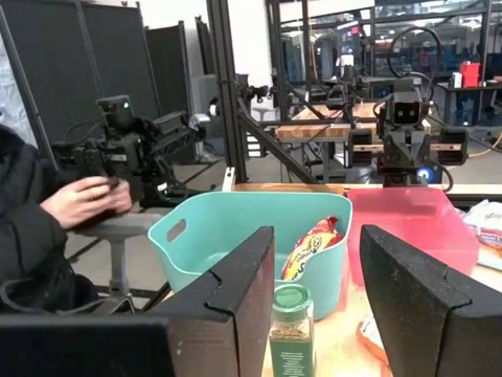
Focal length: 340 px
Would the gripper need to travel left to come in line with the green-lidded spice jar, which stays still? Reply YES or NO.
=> YES.
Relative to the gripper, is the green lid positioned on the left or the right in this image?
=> Left.
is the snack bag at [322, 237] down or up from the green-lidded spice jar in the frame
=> Up.
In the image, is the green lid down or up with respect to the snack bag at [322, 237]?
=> Down.
